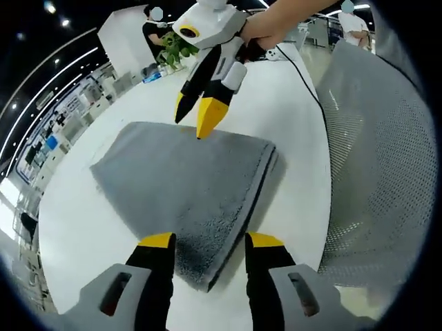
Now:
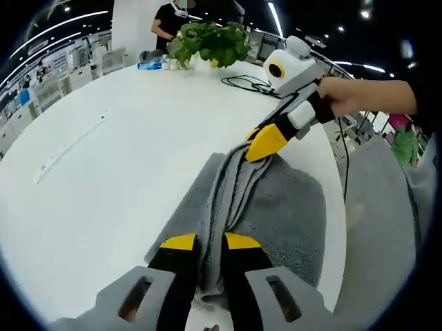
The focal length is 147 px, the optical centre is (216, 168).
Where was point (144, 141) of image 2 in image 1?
[148, 119]
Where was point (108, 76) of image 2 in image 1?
[122, 97]
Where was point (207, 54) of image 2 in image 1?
[187, 51]
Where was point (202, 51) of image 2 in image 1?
[182, 50]
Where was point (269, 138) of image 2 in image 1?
moved
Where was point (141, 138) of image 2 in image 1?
[147, 119]
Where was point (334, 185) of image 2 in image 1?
[306, 101]
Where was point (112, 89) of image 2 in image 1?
[127, 103]
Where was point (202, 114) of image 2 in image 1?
hidden
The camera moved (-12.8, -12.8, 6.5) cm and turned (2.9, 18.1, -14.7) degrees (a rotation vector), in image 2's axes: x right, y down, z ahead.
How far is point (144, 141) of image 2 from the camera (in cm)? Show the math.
Match in image 1: (148, 119)
Lens distortion: too large to triangulate
Depth ≈ 23.6 cm
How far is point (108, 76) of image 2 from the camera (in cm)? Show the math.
Match in image 1: (122, 97)
Lens distortion: too large to triangulate
Depth ≈ 54.8 cm
